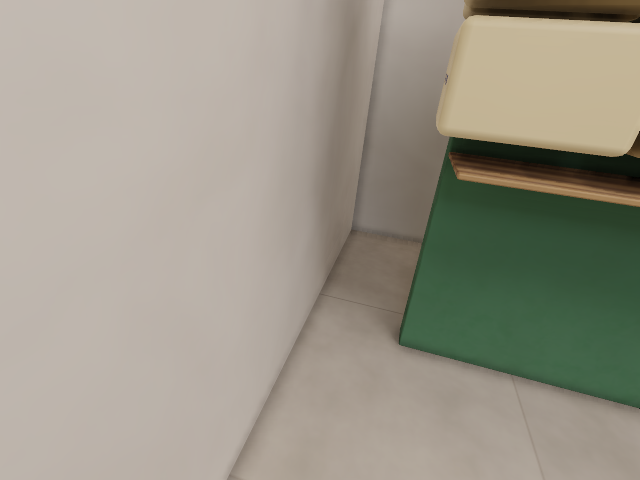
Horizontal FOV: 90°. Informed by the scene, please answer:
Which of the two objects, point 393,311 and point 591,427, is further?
point 393,311

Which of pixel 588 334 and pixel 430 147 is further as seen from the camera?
pixel 430 147

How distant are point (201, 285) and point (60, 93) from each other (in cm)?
23.2

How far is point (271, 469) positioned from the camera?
60.7 cm

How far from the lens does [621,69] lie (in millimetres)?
407

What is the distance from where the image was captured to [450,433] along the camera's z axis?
701mm

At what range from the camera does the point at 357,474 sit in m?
0.61

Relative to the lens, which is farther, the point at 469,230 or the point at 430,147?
the point at 430,147

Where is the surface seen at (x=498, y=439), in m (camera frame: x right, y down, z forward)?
(0.387, 0.433, 0.698)

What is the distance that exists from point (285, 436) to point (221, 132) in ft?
2.00

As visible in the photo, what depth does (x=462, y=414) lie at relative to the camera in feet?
2.44

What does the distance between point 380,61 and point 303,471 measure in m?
1.36

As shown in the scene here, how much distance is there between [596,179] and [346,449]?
0.68 meters

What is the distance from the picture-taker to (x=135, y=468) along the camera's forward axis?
32.1 cm

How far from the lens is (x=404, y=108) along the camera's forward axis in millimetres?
1325

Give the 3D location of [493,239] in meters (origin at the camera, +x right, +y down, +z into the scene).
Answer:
(0.392, -0.001, 0.727)

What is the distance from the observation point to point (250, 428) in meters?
0.66

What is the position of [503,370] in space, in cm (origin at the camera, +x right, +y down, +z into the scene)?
(49.1, 34.9, 86.1)

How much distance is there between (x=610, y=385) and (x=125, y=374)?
105.3 centimetres

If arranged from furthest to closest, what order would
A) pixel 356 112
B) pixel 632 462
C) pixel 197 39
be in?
1. pixel 356 112
2. pixel 632 462
3. pixel 197 39

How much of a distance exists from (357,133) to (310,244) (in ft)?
1.90

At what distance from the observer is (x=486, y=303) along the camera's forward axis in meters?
0.80

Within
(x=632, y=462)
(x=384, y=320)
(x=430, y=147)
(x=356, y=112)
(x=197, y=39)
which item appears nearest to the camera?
(x=197, y=39)
